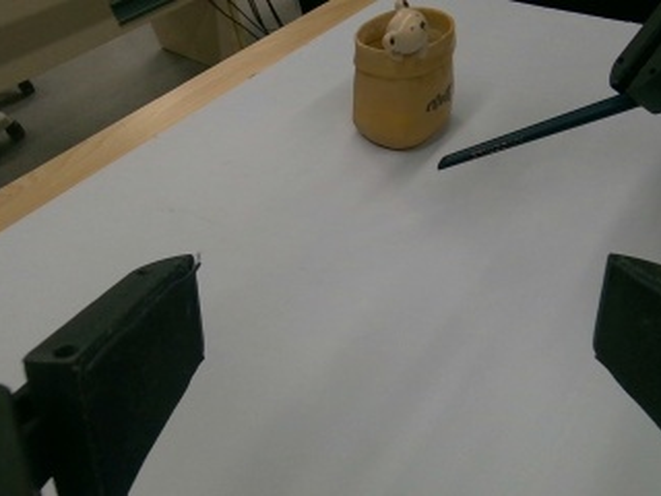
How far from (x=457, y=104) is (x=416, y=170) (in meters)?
0.09

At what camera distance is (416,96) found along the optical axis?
0.32 m

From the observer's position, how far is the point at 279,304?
271 millimetres

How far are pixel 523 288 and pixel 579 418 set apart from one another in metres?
0.08

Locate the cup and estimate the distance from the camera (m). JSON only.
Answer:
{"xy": [403, 87], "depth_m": 0.313}

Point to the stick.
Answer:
[533, 131]

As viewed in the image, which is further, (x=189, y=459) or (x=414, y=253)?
(x=414, y=253)

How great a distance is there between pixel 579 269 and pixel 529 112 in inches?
6.47

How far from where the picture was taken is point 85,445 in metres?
0.06

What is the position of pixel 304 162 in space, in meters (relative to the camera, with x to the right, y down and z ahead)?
(-0.020, -0.068, 0.359)

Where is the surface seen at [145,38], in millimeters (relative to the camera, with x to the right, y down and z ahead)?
(-839, -955, 2071)

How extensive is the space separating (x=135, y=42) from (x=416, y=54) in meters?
2.14

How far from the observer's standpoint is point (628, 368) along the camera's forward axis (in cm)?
8.4

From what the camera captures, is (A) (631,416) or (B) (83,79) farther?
(B) (83,79)

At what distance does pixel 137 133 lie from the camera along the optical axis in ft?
1.49

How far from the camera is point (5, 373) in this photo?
0.878 feet

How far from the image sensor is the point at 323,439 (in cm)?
21.6

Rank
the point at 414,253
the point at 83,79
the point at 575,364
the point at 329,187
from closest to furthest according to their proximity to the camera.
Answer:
the point at 575,364
the point at 414,253
the point at 329,187
the point at 83,79

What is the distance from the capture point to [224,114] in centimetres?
42.2
